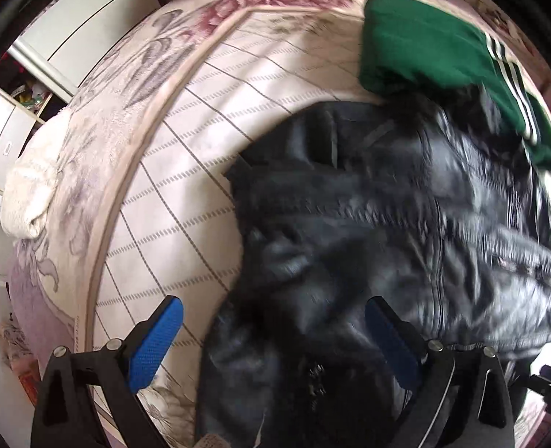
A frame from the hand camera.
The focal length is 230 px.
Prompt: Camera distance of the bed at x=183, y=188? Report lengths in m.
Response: 0.230 meters.

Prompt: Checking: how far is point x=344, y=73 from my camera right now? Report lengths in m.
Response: 0.244 meters.

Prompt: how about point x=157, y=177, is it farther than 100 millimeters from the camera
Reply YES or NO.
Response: YES.

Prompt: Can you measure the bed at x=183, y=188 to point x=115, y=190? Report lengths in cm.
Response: 12.5 centimeters.

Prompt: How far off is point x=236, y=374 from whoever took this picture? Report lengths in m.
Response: 0.155 meters.

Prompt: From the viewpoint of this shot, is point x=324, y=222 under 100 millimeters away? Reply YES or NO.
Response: NO.

